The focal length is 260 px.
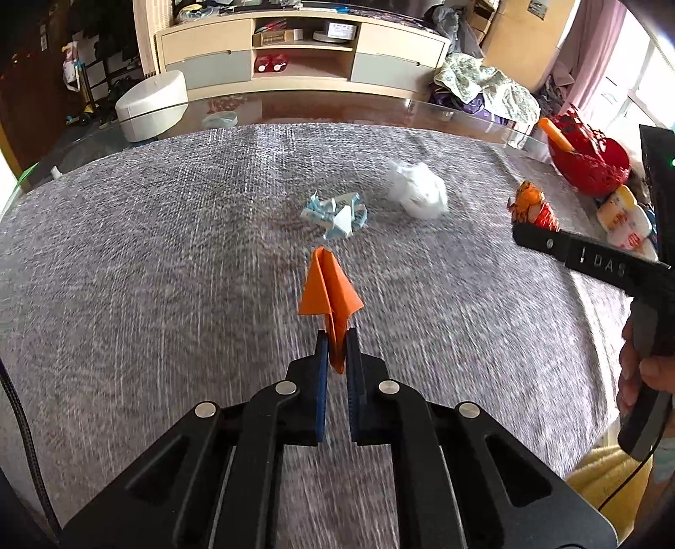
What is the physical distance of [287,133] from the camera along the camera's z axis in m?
0.236

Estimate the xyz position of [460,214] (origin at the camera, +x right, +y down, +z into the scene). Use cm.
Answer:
(10.9, -5.1, 21.2)

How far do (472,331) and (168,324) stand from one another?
0.644 feet

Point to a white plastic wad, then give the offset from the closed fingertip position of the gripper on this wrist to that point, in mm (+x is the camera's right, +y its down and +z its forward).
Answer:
[417, 190], offset (54, -90, 34)

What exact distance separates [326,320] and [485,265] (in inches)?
5.75

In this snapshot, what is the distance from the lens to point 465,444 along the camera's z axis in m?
0.053

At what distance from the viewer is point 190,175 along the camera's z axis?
7.44 inches

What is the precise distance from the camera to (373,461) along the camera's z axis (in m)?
0.111

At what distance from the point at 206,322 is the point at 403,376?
11.8cm

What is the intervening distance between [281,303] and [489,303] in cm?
14.8

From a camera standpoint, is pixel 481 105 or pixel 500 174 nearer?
pixel 500 174

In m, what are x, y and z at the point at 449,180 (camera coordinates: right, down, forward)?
(0.112, -0.093, 0.236)

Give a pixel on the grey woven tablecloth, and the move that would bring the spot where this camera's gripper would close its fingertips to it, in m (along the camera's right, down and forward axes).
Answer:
[147, 275], offset (-0.130, -0.033, 0.012)

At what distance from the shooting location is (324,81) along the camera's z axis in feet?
3.551

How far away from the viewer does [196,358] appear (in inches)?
4.92

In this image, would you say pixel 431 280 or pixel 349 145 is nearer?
pixel 431 280

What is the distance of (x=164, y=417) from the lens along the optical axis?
0.104m

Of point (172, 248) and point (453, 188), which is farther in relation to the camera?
point (453, 188)

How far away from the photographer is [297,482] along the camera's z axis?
99 mm

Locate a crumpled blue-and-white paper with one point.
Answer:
(335, 210)

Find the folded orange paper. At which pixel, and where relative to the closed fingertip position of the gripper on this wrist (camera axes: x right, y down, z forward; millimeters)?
[329,291], offset (-4, -25, -4)
